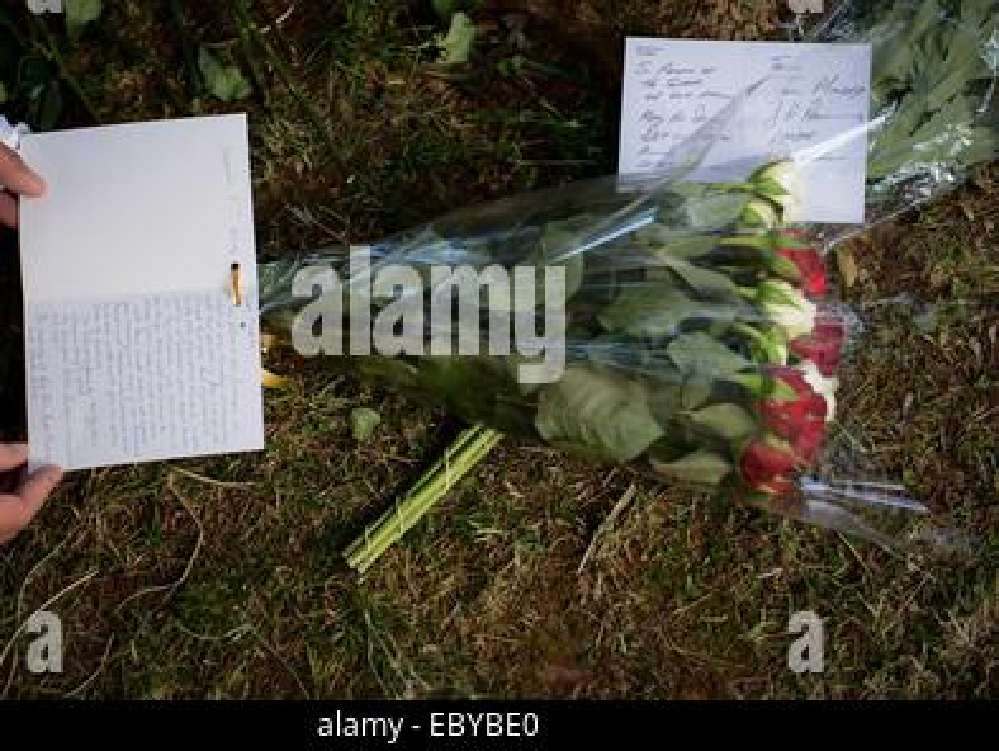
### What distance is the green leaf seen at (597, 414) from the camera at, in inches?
Approx. 40.9 inches.

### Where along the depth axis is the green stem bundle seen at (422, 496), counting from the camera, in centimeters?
Approx. 116.6 centimeters.

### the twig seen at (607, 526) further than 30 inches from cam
Yes.

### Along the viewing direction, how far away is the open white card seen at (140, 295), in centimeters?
Approx. 112.9 centimeters.

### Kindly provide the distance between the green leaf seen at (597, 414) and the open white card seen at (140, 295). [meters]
Approx. 0.314 meters.

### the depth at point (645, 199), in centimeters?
Approx. 107.5 centimeters.

